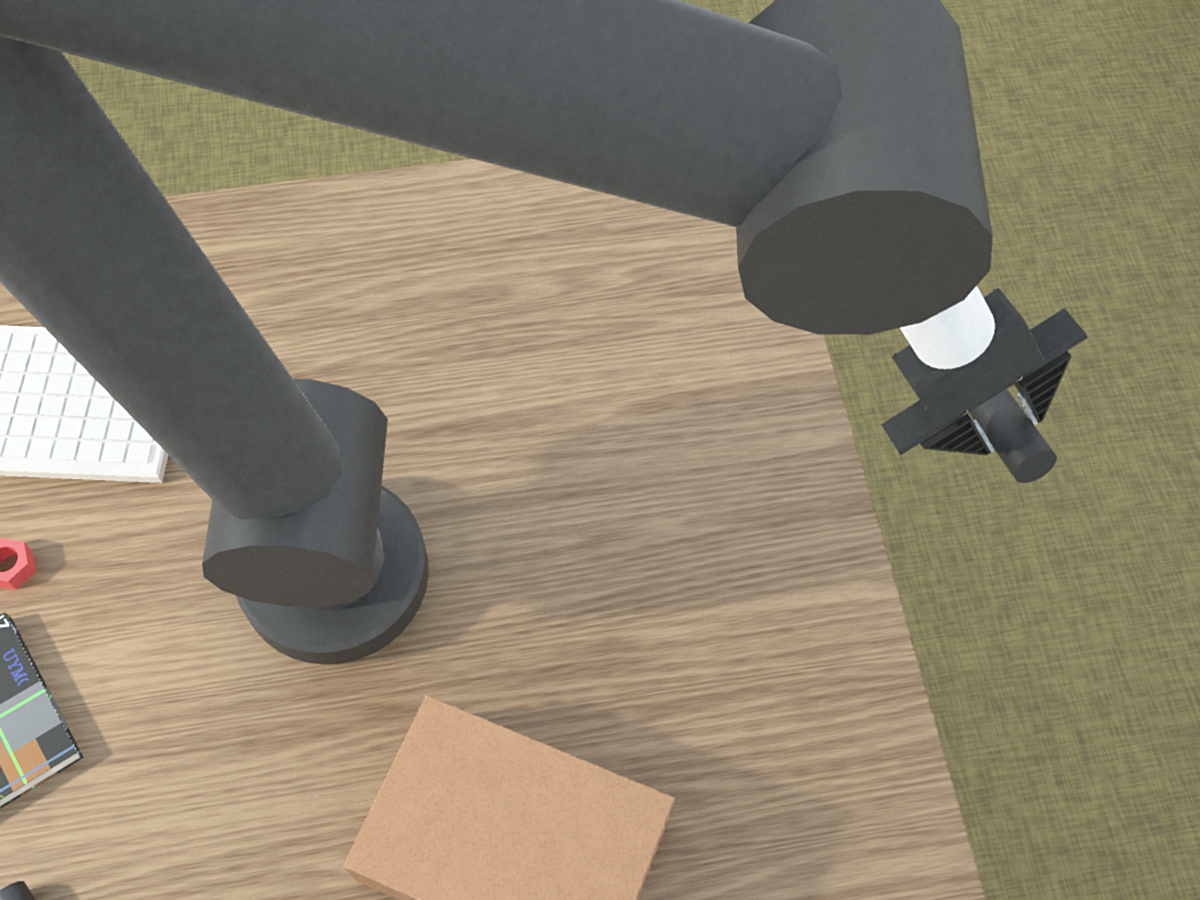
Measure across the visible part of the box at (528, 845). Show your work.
Physical size ≈ 17.9 cm
Opposite edges: (383, 785), (640, 891)
Size in pixels = √((640 − 383)² + (891 − 785)²) = 278 px
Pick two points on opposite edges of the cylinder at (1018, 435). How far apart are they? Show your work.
Physical size ≈ 2.5 cm
Opposite edges: (996, 451), (1033, 425)
Size in pixels = √((1033 − 996)² + (451 − 425)²) = 45 px
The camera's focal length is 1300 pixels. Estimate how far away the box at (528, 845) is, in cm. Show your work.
Depth = focal length × physical size / size in pixels = 1300 × 17.9 / 278 = 83.7 cm
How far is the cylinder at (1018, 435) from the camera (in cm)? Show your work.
Depth = focal length × physical size / size in pixels = 1300 × 2.5 / 45 = 72.2 cm
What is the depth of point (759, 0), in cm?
228.3
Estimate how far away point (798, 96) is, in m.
0.517
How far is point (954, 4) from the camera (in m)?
2.284
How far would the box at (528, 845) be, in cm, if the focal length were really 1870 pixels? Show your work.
Depth = focal length × physical size / size in pixels = 1870 × 17.9 / 278 = 120.4 cm
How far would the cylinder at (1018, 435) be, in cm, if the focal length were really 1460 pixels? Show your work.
Depth = focal length × physical size / size in pixels = 1460 × 2.5 / 45 = 81.1 cm
